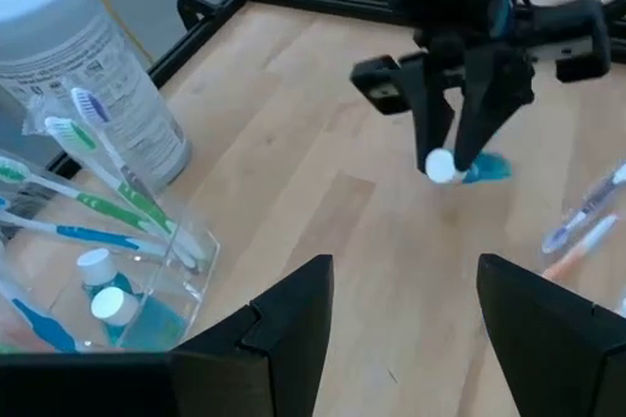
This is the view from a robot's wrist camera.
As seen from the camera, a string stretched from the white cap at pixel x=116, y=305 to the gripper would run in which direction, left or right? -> right
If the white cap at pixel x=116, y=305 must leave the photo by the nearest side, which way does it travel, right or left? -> left
